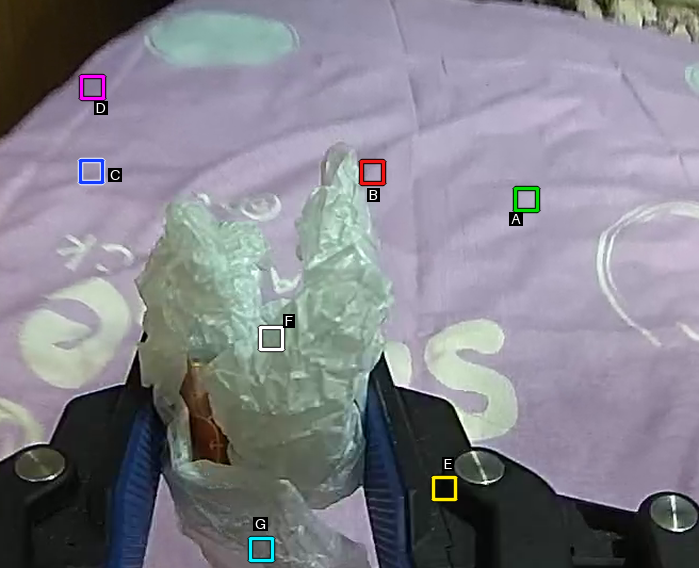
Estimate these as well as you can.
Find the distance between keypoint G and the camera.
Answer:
Approximately 10.5 centimeters.
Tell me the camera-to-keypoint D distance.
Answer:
Approximately 53.3 centimeters.
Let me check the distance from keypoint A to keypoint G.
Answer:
Approximately 37.5 centimeters.
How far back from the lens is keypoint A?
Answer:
Approximately 43.9 centimeters.
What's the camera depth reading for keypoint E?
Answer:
Approximately 8.3 centimeters.
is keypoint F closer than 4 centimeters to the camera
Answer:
No.
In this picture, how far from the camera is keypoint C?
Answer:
Approximately 41.3 centimeters.
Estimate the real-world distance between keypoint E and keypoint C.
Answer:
Approximately 39.2 centimeters.
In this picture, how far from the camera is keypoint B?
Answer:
Approximately 45.0 centimeters.
